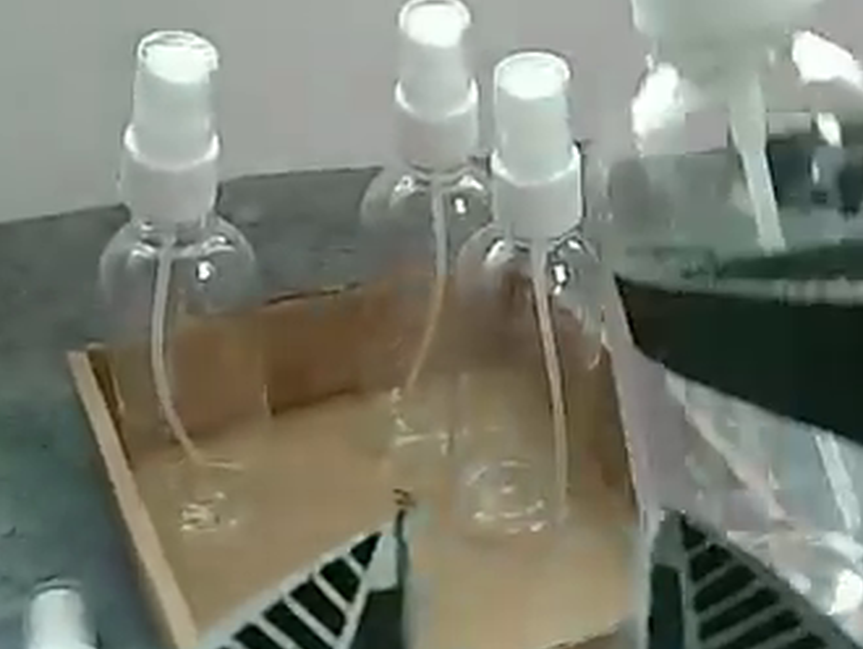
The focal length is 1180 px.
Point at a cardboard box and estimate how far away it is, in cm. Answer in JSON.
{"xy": [519, 618], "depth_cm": 32.2}
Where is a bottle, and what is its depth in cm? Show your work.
Position in the image: (176, 273)
Opposite edges: (102, 299), (256, 270)
Size in pixels = sqrt((256 - 102)^2 + (299 - 270)^2) = 157 px
Actual size: about 3.9 cm
Depth = focal length * actual size / size in pixels = 1180 * 3.9 / 157 = 29.3 cm
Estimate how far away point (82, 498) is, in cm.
35.2
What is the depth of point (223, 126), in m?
0.489
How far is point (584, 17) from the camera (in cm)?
52.5
